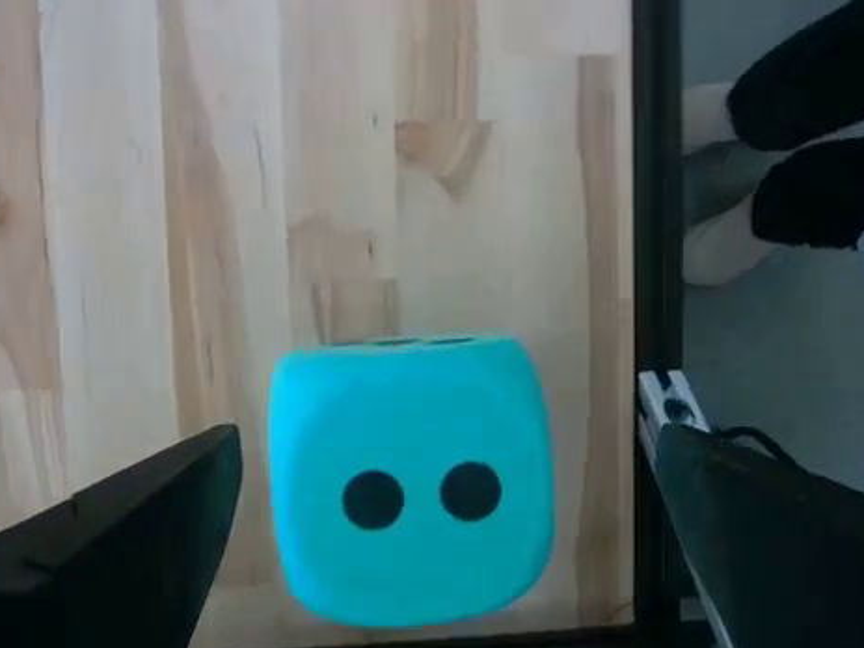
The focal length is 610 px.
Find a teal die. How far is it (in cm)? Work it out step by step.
Pixel: (408, 473)
Edges: (403, 339), (420, 624)
Size in pixels = sqrt((420 - 403)^2 + (624 - 339)^2) = 286 px
Real size ≈ 7.9 cm
Depth = focal length * real size / size in pixels = 610 * 7.9 / 286 = 16.8 cm
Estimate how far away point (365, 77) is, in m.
0.233
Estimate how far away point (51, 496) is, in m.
0.233
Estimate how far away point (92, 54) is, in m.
0.224
